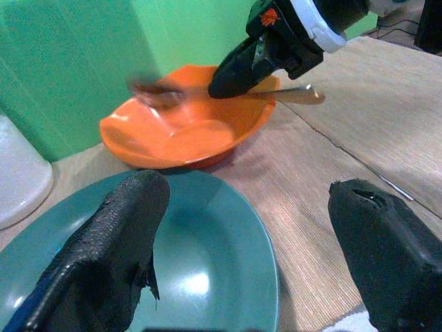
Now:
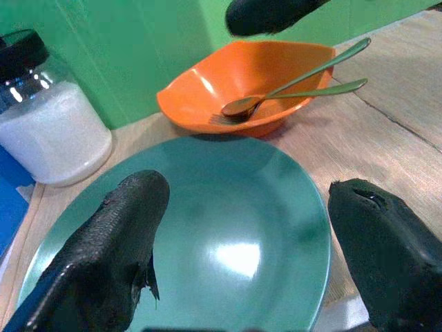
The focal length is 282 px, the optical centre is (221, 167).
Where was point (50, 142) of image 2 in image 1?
out of view
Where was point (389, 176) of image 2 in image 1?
hidden
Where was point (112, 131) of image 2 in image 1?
[54, 164]
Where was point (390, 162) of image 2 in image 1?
hidden
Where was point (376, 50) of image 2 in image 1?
[318, 74]
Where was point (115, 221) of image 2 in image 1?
on the gripper
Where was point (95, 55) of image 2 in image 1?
[28, 84]
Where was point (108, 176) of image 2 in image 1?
[44, 220]
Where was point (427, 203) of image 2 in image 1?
hidden
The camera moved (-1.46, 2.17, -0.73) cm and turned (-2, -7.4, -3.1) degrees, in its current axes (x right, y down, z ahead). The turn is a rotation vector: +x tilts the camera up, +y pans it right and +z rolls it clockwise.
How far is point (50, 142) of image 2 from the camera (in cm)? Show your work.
In image 1: out of view, so can't triangulate
Depth by eye ~ 30.6 cm
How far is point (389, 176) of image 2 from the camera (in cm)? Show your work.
In image 1: hidden, so can't triangulate
Depth by eye ~ 22.9 cm
